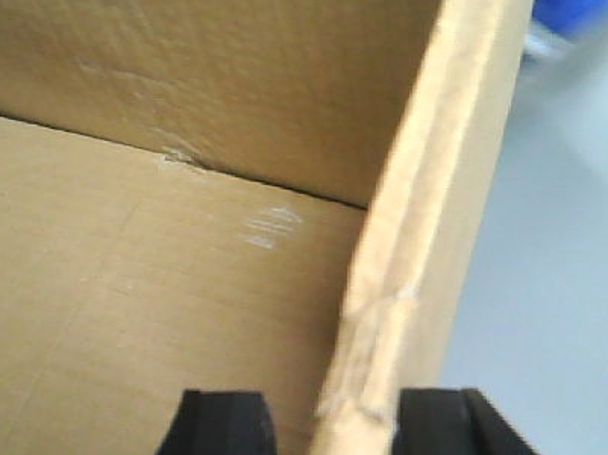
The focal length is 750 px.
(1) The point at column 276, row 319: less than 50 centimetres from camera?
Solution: Yes
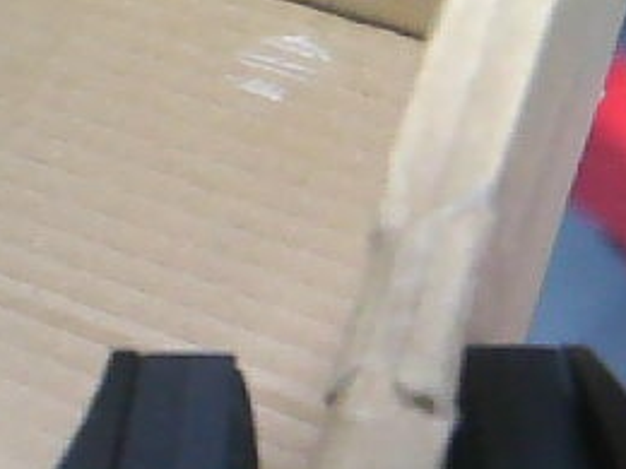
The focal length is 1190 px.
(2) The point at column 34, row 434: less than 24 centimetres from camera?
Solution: No
